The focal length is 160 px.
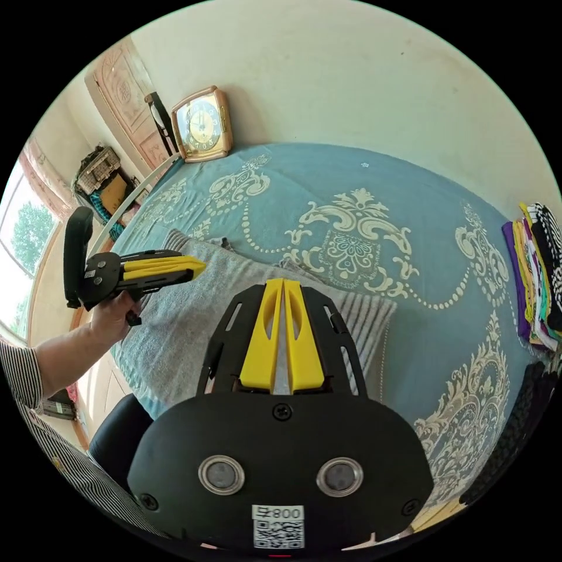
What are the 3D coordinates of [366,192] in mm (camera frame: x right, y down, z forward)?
(204, -223, 330)

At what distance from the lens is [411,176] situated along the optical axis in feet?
1.070

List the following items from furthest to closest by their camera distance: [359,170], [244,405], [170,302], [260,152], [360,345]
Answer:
[260,152]
[359,170]
[170,302]
[360,345]
[244,405]

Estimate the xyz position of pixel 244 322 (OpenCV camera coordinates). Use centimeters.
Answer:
(-2.0, 1.9, 8.3)

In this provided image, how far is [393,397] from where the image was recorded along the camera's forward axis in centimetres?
16.9

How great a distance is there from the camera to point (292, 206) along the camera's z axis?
354mm

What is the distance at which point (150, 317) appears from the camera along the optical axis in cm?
27.7

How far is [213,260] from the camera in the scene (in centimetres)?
30.8

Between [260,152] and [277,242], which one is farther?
[260,152]

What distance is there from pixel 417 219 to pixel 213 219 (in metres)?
0.506

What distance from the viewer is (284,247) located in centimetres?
31.2

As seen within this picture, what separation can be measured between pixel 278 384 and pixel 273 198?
396mm

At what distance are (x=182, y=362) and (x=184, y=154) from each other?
0.980 meters

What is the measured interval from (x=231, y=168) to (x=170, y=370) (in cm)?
65.0

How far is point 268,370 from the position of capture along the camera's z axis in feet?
0.205

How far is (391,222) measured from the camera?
287 mm

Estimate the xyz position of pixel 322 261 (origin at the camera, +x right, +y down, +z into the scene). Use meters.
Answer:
(0.071, -0.042, 0.284)

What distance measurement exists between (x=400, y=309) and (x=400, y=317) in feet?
0.042

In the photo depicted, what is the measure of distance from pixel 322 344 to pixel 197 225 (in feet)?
1.497

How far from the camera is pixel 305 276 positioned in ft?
0.861

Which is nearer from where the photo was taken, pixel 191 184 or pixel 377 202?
pixel 377 202

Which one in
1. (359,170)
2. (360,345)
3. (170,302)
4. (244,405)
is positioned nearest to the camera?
(244,405)

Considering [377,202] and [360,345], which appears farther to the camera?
[377,202]
